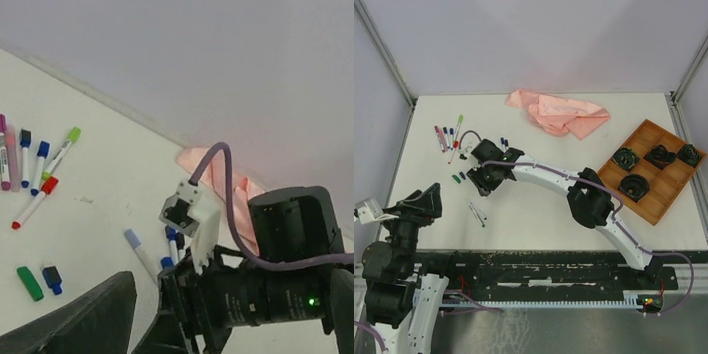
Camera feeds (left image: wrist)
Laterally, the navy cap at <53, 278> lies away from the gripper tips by 20.6 cm to the left.
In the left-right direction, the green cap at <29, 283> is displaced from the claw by 22.4 cm to the left.
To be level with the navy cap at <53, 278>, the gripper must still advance 16.5 cm.
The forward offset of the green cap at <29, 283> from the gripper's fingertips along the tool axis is 15.2 cm.
